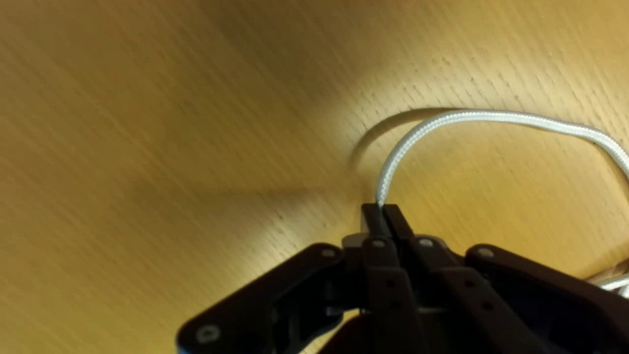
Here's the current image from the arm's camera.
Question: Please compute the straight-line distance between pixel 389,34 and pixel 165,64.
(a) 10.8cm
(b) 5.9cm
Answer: a

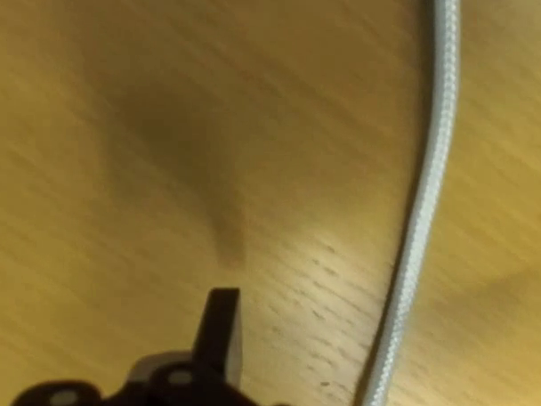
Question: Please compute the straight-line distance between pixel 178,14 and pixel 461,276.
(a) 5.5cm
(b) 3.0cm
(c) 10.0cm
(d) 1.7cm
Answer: c

